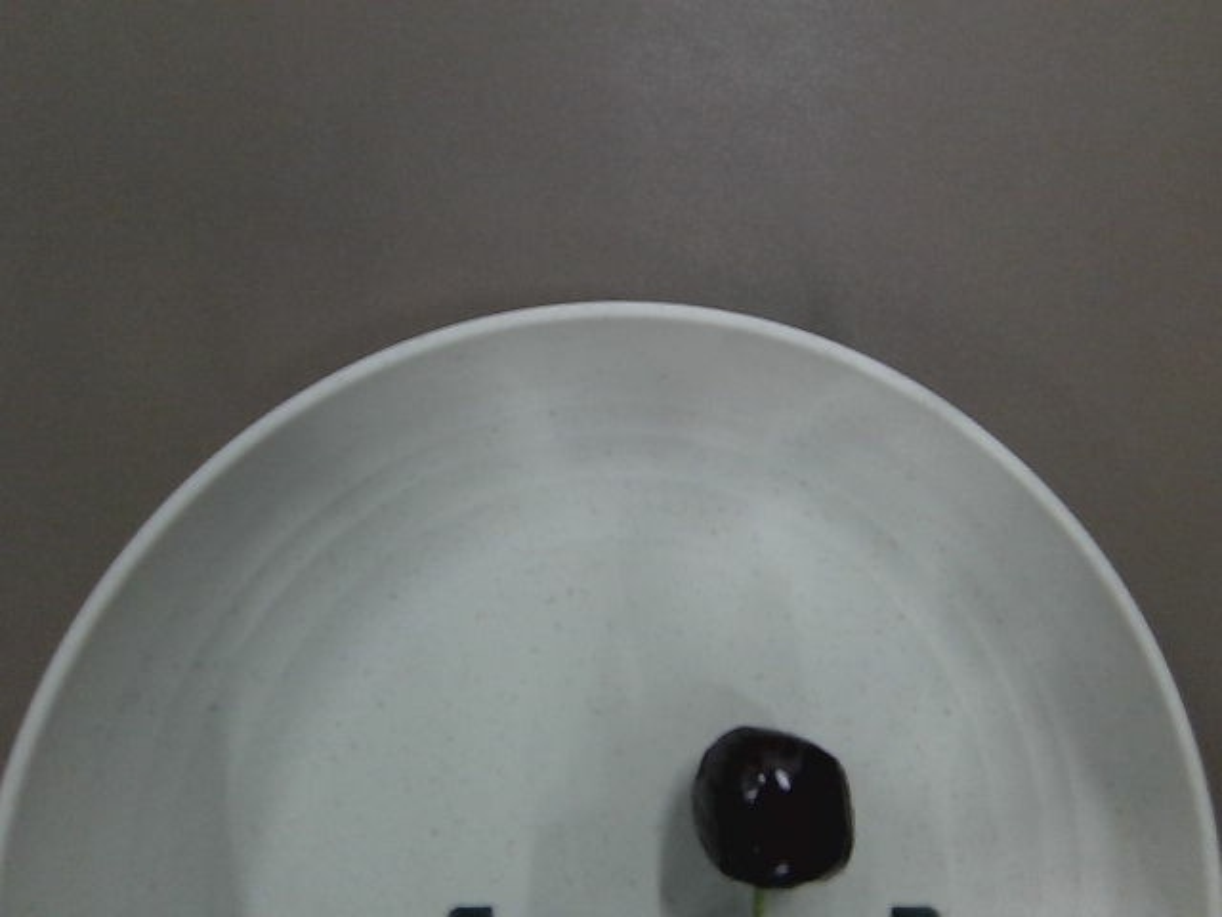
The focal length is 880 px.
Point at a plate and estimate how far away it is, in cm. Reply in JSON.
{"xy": [575, 535], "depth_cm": 16.6}
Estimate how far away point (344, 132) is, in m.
0.178
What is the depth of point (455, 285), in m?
0.176
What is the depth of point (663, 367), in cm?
15.7
